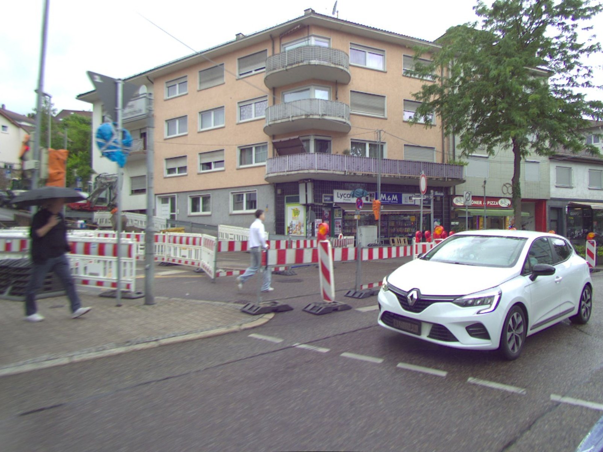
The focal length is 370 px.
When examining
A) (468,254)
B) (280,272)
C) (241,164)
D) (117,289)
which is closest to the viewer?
(468,254)

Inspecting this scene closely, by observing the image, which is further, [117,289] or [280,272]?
[280,272]

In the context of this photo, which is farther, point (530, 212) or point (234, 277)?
point (530, 212)

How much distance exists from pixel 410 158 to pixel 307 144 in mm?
6048

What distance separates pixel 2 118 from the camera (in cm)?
5608

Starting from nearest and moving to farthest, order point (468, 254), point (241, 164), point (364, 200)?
point (468, 254) → point (364, 200) → point (241, 164)

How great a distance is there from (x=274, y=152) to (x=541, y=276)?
1877 centimetres

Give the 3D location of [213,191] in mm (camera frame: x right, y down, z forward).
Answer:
(-5799, -2224, 25086)

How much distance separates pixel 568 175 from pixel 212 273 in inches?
1181

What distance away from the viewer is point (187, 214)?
2651 cm

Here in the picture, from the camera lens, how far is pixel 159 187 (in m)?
28.0

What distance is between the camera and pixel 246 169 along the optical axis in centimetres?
2337

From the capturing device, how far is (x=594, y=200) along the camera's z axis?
28.5 m

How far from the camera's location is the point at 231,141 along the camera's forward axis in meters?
24.1

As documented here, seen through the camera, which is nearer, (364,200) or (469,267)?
(469,267)

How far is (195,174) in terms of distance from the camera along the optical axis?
2592 cm

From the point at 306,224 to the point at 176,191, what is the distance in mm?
11321

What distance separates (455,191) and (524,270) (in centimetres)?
2088

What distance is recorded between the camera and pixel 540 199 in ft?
89.9

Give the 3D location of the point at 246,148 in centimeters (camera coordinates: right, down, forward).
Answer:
(-347, -475, 2381)

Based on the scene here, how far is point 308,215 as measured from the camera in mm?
18782

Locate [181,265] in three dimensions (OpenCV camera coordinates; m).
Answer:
(-3.83, 1.22, 12.25)

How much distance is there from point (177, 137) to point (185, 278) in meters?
19.8
